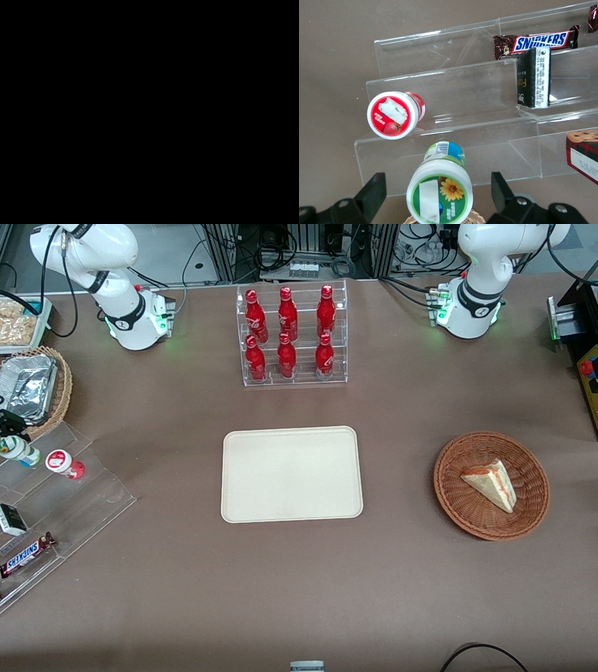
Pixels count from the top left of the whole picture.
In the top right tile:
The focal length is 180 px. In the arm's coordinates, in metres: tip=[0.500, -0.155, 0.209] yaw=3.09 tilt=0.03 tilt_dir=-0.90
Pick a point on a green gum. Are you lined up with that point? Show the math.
Green gum: at (440, 196)
Going straight down, the gripper lands at: (439, 174)
Offset right in the image ≈ 0.002 m
Offset up in the image ≈ -0.011 m
Image right, in the arm's axes = (cos(yaw), sin(yaw)) = (cos(3.09), sin(3.09)) = (-0.999, 0.052)
Image up, in the arm's axes = (-sin(yaw), cos(yaw)) = (-0.052, -0.999)
Move = offset right × image right + offset up × image up = 0.002 × (-0.999, 0.052) + (-0.011) × (-0.052, -0.999) = (-0.001, 0.011) m
Target = tip + move = (0.500, -0.155) + (-0.001, 0.011) = (0.499, -0.144) m
Length of the move = √((-0.001)² + 0.011²) = 0.011 m
Lined up (within 0.02 m)? 0.011 < 0.02, so yes
